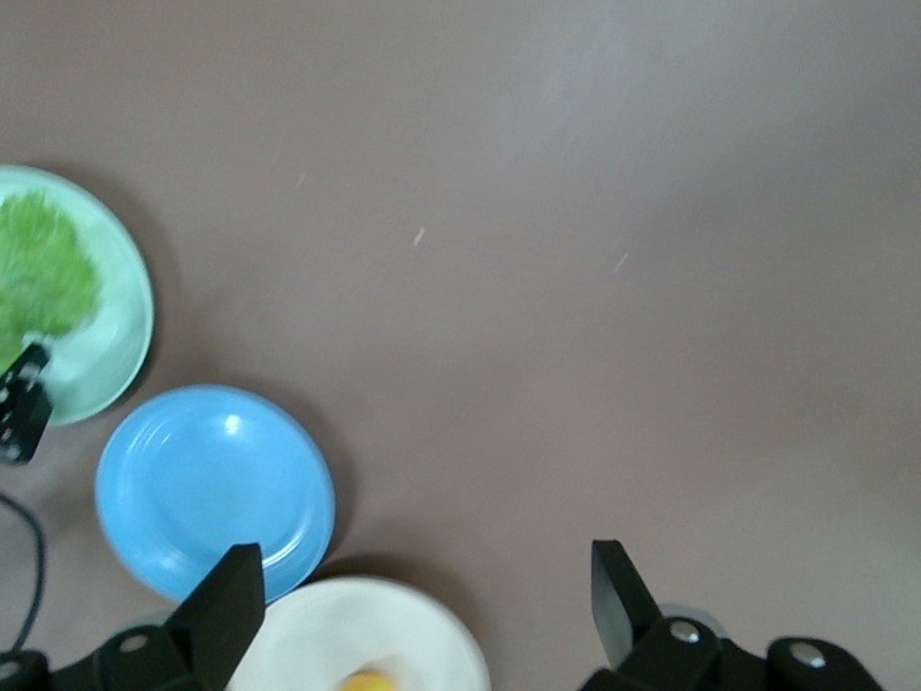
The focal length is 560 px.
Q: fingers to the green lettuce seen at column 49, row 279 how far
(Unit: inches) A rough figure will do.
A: That's about 16 inches.
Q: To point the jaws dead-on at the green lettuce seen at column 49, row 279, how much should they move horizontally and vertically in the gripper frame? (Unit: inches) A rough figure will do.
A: You'd move 12 inches left and 3 inches up.
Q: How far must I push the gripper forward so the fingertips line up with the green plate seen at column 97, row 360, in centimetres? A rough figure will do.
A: Around 28 centimetres forward.
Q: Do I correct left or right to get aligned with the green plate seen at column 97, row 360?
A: Going by the photo, left.
